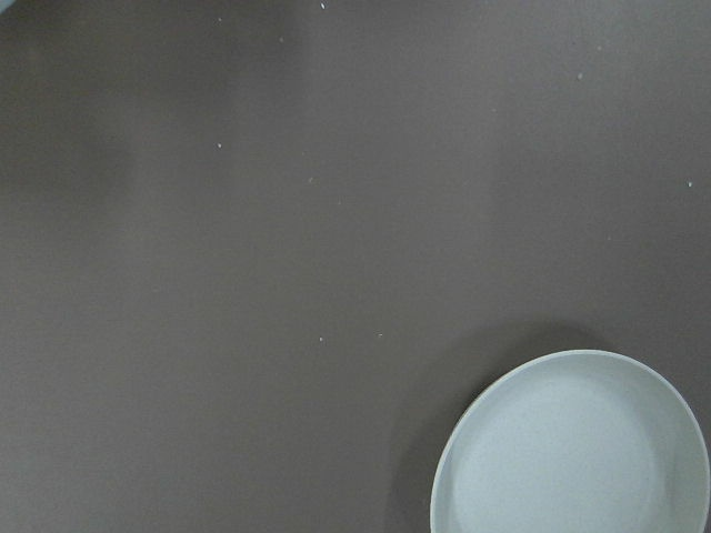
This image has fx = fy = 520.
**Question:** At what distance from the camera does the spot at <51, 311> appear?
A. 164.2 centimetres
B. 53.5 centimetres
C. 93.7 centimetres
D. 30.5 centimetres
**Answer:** D. 30.5 centimetres

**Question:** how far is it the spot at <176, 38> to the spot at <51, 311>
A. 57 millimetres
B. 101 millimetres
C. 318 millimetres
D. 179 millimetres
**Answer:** D. 179 millimetres

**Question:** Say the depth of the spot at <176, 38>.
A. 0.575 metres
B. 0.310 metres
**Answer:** B. 0.310 metres

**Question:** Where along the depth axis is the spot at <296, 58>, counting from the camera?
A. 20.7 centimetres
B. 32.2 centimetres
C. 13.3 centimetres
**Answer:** B. 32.2 centimetres

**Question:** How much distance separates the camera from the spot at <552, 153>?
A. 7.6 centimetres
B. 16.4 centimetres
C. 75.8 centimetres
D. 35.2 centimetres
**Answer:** D. 35.2 centimetres

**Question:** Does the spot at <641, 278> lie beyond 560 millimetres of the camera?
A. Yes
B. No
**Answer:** B. No

